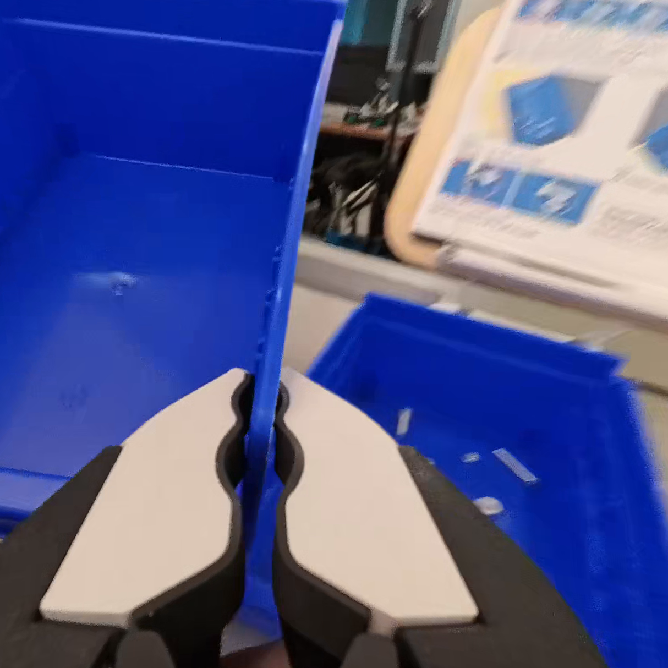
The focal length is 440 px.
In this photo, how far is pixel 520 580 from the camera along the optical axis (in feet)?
0.223

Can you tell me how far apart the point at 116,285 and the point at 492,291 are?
0.615 m

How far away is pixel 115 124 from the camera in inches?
12.30

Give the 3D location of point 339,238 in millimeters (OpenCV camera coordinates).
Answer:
(4, -450, 2350)

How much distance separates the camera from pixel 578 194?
453 millimetres

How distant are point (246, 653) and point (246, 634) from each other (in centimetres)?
1.1

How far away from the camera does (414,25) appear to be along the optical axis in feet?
5.871

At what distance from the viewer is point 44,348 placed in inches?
8.49

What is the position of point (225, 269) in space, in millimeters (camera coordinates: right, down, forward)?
(-68, -37, 274)

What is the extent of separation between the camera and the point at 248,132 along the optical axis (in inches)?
12.54

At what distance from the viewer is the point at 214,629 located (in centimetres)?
6.4

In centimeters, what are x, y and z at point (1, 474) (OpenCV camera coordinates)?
(-9.9, 4.1, 11.3)

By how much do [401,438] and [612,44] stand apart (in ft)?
1.229

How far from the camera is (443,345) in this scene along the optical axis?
1.399 feet

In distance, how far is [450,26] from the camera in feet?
5.765

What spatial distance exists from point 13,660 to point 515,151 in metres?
0.511
